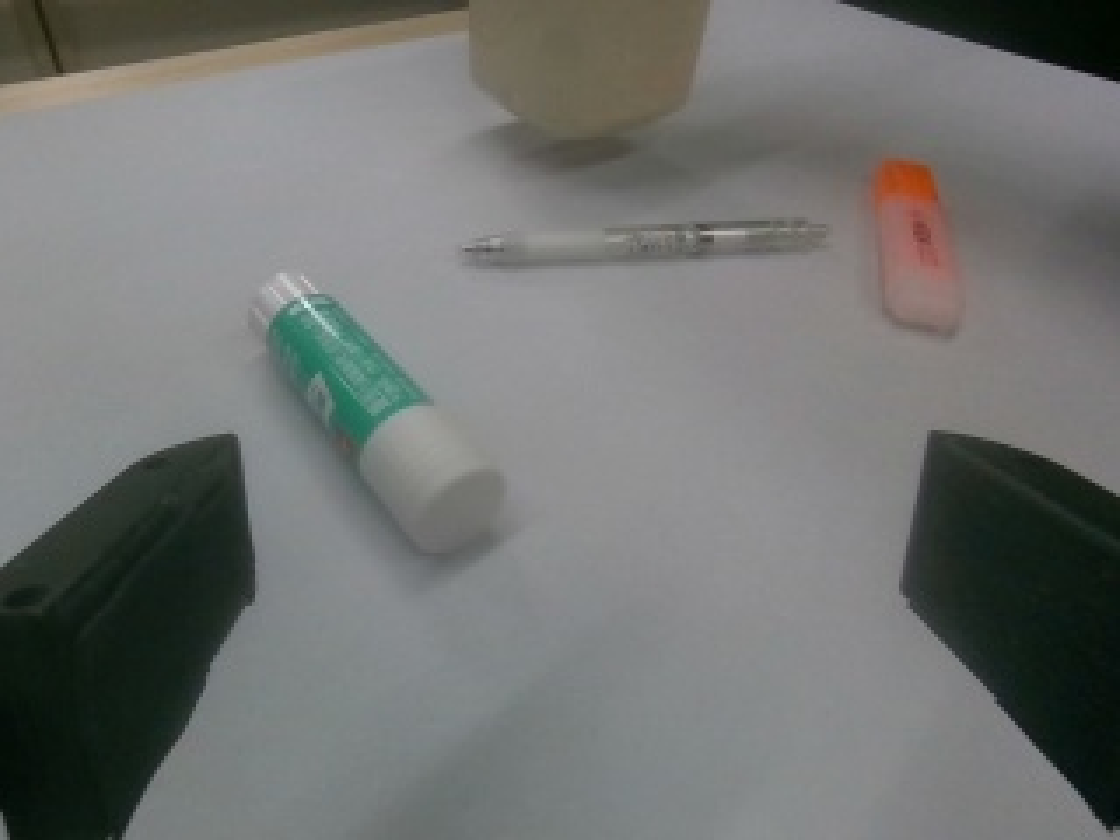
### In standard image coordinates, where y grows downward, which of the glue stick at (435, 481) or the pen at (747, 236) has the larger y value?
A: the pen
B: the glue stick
B

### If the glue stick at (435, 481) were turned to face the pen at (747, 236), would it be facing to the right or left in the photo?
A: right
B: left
A

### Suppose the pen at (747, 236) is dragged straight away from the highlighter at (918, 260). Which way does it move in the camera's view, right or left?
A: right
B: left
B

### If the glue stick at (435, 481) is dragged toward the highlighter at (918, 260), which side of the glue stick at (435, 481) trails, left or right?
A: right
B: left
B

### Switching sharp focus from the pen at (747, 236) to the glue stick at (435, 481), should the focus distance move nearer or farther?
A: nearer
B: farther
A

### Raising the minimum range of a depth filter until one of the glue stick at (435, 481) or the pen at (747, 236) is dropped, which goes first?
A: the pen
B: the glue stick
B

